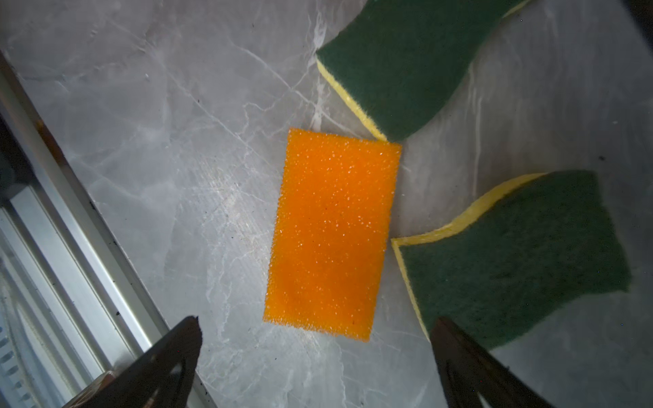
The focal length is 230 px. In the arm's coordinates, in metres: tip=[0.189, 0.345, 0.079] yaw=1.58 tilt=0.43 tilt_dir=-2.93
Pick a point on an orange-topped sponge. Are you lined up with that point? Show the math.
Orange-topped sponge: at (336, 196)
Where the gripper would land: (323, 283)
Error right in the image ≈ 0.008 m
Error up in the image ≈ 0.049 m
Image right, in the arm's axes = (cos(yaw), sin(yaw)) = (cos(1.58), sin(1.58)) = (-0.009, 1.000)
Image up, in the arm's axes = (-sin(yaw), cos(yaw)) = (-1.000, -0.009)
Move = error right × image right + error up × image up = 0.008 × (-0.009, 1.000) + 0.049 × (-1.000, -0.009) = (-0.049, 0.008) m
Goal = tip + move = (0.189, 0.345) + (-0.049, 0.008) = (0.140, 0.353) m
Length of the move = √((-0.049)² + 0.008²) = 0.050 m
Lined up (within 0.02 m)? 0.050 ≥ 0.02, so no
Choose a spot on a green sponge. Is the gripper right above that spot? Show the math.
Green sponge: at (529, 251)
Where the gripper would land: (323, 283)
Error right in the image ≈ 0.114 m
Error up in the image ≈ 0.021 m
Image right, in the arm's axes = (cos(yaw), sin(yaw)) = (cos(1.58), sin(1.58)) = (-0.009, 1.000)
Image up, in the arm's axes = (-sin(yaw), cos(yaw)) = (-1.000, -0.009)
Move = error right × image right + error up × image up = 0.114 × (-0.009, 1.000) + 0.021 × (-1.000, -0.009) = (-0.022, 0.114) m
Goal = tip + move = (0.189, 0.345) + (-0.022, 0.114) = (0.167, 0.459) m
Length of the move = √((-0.022)² + 0.114²) = 0.116 m
Lined up (within 0.02 m)? 0.116 ≥ 0.02, so no
